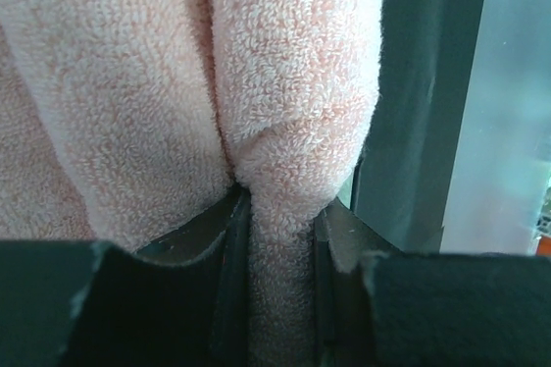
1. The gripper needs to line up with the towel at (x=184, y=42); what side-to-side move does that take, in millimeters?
left 25 millimetres
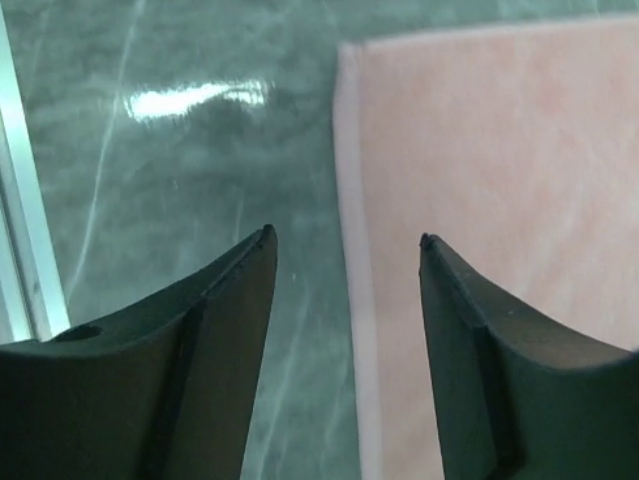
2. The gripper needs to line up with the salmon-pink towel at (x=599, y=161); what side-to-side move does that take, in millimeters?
right 165 millimetres
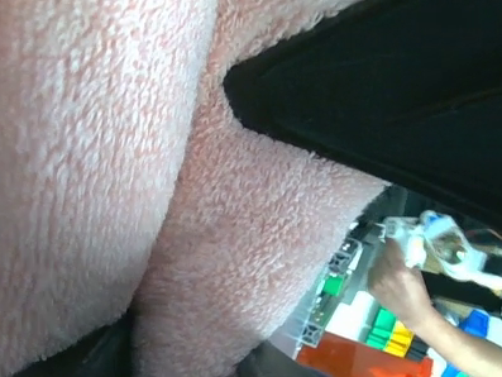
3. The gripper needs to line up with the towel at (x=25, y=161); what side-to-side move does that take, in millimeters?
left 24 millimetres
